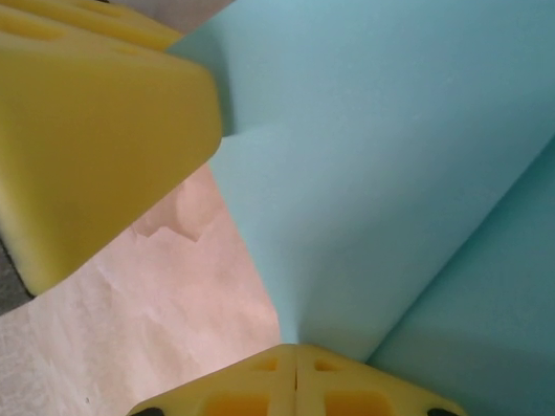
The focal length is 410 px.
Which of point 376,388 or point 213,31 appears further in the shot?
point 213,31

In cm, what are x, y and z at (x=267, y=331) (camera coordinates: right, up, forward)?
(-0.2, -3.1, 10.3)

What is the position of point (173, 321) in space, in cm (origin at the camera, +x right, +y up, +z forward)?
(-3.3, -3.6, 13.4)

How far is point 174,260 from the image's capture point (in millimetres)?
129

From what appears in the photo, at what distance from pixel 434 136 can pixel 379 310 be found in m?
0.04

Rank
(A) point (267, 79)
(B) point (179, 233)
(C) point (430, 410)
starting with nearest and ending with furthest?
1. (C) point (430, 410)
2. (A) point (267, 79)
3. (B) point (179, 233)

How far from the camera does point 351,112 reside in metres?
0.08

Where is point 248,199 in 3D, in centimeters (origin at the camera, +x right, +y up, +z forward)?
(-0.7, 0.2, 10.0)

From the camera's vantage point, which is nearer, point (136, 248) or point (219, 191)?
point (219, 191)

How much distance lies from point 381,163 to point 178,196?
2.65 inches

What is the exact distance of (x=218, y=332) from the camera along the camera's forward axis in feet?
0.39

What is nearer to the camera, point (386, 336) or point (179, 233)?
point (386, 336)

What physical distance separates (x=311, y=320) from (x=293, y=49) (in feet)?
0.19

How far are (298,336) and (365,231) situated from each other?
0.106 feet

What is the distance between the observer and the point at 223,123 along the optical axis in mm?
100

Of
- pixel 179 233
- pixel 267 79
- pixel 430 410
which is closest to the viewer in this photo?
pixel 430 410

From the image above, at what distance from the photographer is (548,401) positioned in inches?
2.42

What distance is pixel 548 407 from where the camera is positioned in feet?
0.20

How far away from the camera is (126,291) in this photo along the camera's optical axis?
0.15 meters

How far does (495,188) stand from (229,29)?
0.06m

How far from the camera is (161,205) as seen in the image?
0.424ft

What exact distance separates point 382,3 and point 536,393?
2.72 inches

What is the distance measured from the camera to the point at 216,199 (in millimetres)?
110
